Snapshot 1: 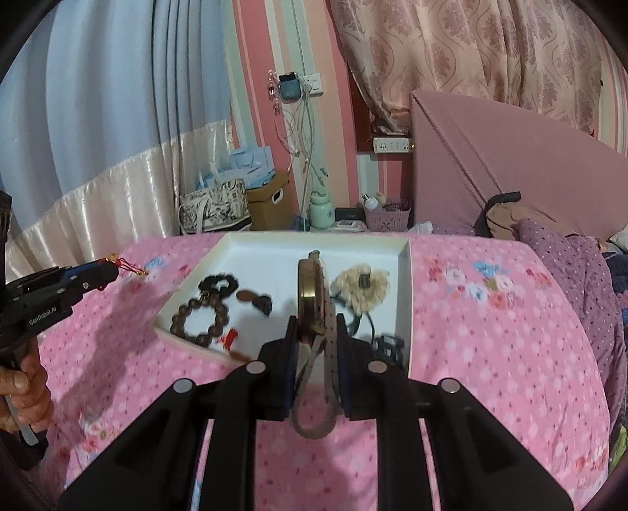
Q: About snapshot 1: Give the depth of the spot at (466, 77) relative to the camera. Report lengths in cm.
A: Roughly 59.6 centimetres.
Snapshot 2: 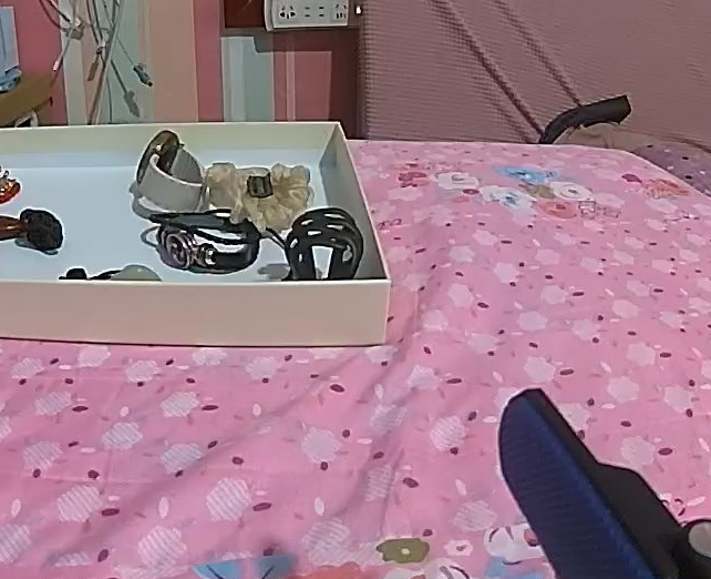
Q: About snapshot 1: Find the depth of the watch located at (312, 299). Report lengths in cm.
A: It's about 10.4 centimetres away.
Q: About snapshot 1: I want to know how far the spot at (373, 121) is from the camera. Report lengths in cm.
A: The camera is 83.8 centimetres from the spot at (373, 121).
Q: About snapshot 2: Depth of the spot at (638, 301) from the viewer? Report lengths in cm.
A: The depth is 34.2 centimetres.
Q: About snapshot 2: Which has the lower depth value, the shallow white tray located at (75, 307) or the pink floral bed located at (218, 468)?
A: Looks like the pink floral bed.
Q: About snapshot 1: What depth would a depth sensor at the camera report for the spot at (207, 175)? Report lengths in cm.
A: About 86.0 centimetres.
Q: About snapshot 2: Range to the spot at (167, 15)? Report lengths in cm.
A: Close to 107.1 centimetres.
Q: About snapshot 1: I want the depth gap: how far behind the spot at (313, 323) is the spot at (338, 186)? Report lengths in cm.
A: Looks like 93.7 centimetres.
